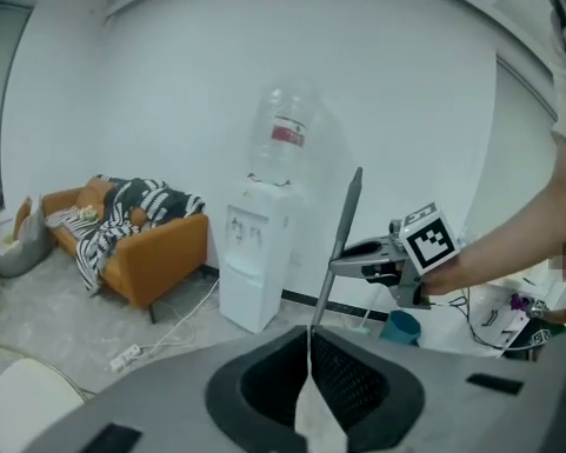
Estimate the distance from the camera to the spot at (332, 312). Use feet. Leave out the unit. 4.3
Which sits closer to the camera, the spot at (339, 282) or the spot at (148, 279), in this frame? spot at (148, 279)
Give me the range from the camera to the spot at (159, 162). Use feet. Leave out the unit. 4.4
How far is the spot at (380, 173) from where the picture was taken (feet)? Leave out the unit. 3.3
